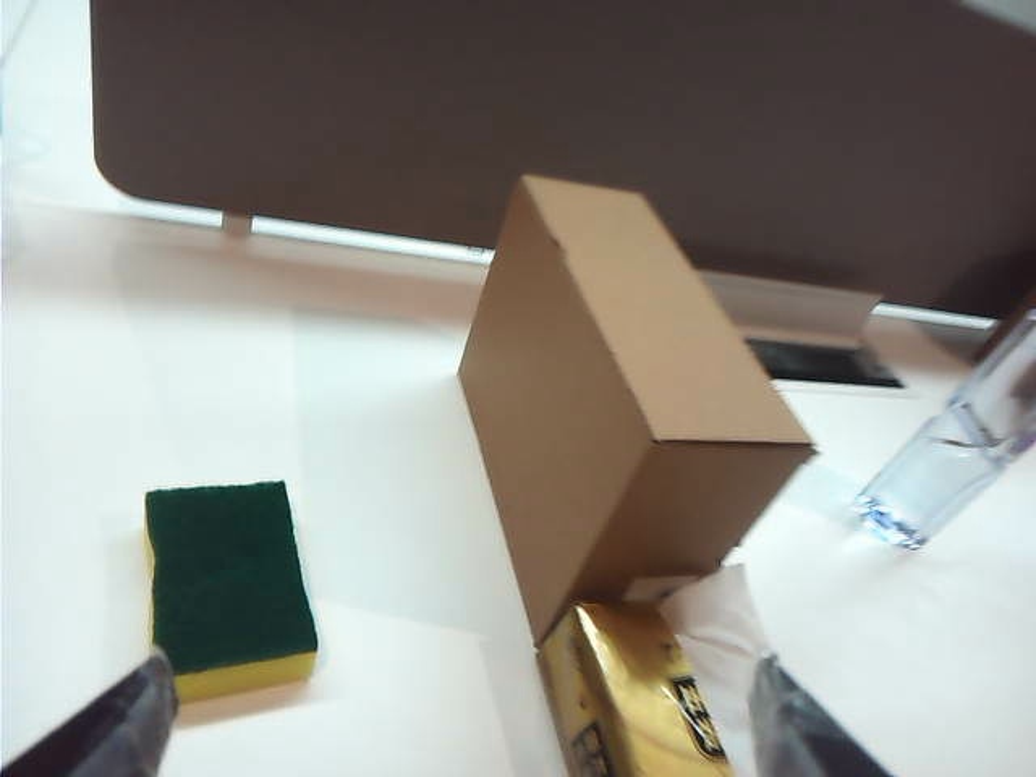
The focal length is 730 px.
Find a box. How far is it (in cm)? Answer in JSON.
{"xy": [625, 390], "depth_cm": 33.7}
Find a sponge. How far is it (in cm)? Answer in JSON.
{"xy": [230, 585], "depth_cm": 35.5}
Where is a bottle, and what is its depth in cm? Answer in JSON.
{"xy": [954, 452], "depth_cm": 54.6}
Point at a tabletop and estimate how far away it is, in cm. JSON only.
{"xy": [373, 439], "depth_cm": 49.6}
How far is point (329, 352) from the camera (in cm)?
54.6
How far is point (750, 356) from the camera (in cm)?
38.6
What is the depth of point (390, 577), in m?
0.42
